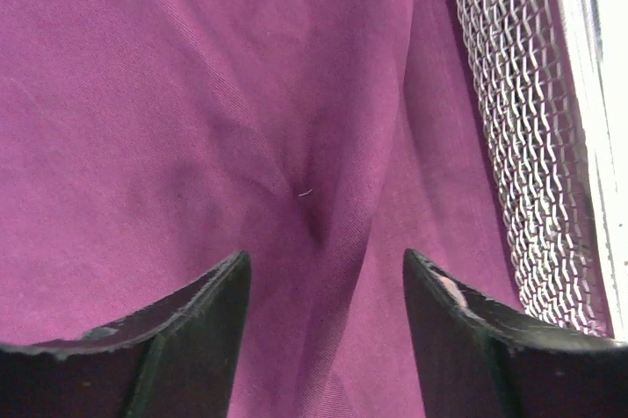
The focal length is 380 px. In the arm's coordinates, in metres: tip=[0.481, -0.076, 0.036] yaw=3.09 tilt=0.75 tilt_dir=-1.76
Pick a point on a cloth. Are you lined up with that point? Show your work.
Cloth: at (183, 131)
Spot straight below the gripper: (319, 246)
Offset right in the picture ≈ -0.056 m
Offset up in the picture ≈ 0.050 m
Picture right, in the arm's axes = (cos(yaw), sin(yaw)) = (cos(3.09), sin(3.09)) = (-0.999, 0.052)
Picture up, in the arm's axes = (-sin(yaw), cos(yaw)) = (-0.052, -0.999)
Move = offset right × picture right + offset up × picture up = -0.056 × (-0.999, 0.052) + 0.050 × (-0.052, -0.999) = (0.053, -0.053) m
Goal = tip + move = (0.481, -0.076) + (0.053, -0.053) = (0.534, -0.129) m
Distance to move = √(0.053² + (-0.053)²) = 0.075 m
Lined up (within 0.02 m)? 0.075 ≥ 0.02, so no
